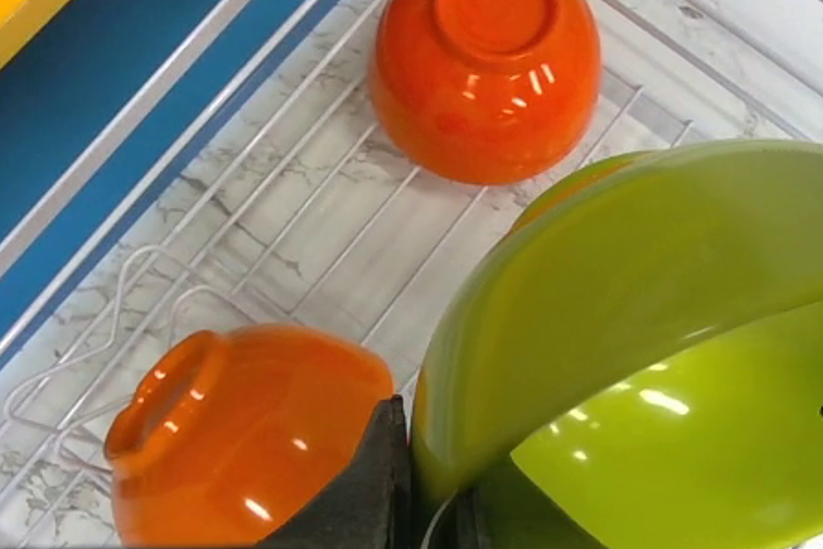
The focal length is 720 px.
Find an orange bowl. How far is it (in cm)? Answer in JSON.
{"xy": [485, 72], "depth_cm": 29.3}
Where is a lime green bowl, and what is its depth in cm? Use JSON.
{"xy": [641, 354], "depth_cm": 8.7}
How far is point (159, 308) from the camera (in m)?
0.333
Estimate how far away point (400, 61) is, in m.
0.304
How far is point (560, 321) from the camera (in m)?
0.099
